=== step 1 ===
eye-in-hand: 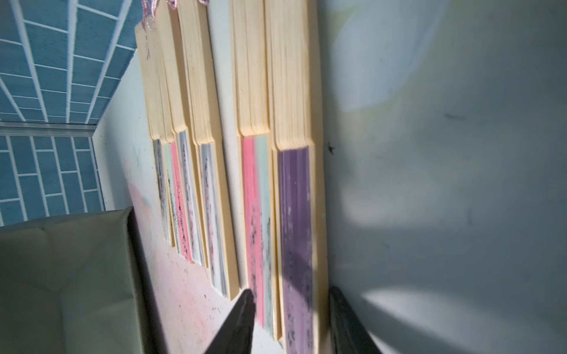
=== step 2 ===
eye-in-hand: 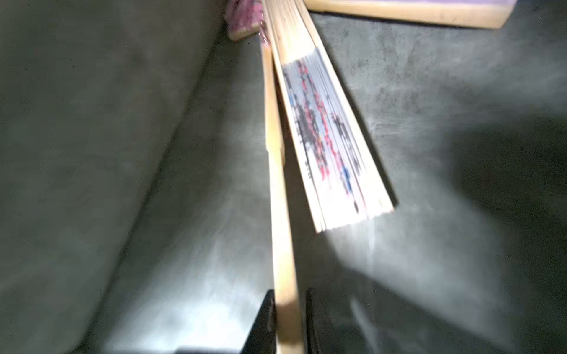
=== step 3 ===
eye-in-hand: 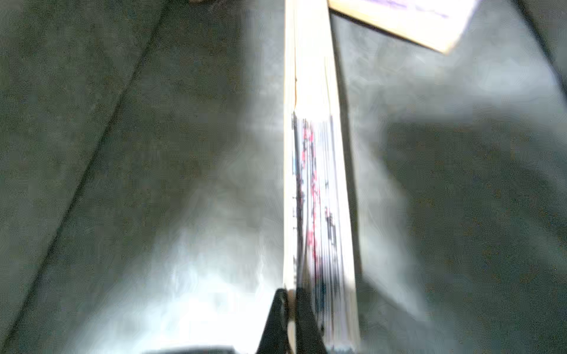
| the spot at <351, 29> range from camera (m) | 0.147 |
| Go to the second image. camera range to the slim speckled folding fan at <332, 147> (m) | 0.121 |
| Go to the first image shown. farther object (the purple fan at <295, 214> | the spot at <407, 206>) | purple fan at <295, 214> |
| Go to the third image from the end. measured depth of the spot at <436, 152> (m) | 0.061 |
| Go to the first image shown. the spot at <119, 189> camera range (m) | 0.440 |
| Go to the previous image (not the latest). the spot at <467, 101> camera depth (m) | 0.115 |
